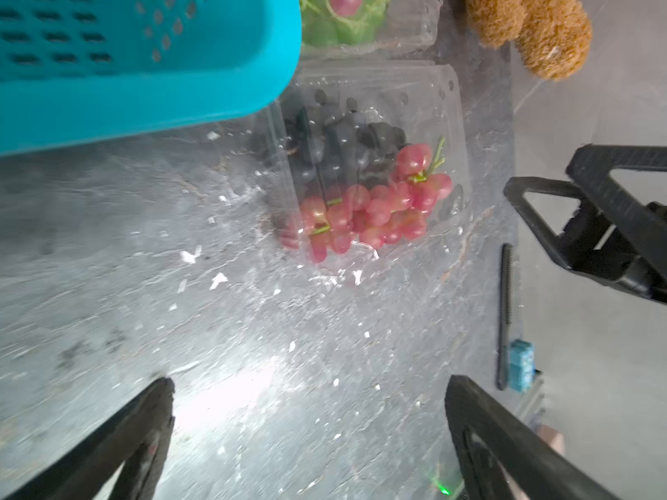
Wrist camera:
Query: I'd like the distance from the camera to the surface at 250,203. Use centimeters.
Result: ~19.5 centimeters
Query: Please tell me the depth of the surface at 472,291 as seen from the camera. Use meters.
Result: ~0.406 meters
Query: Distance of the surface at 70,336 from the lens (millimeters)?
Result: ~138 millimeters
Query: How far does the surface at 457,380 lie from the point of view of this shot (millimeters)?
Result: ~96 millimeters
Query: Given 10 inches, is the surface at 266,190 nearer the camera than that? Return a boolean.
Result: true
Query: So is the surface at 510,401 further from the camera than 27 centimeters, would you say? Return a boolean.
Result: true
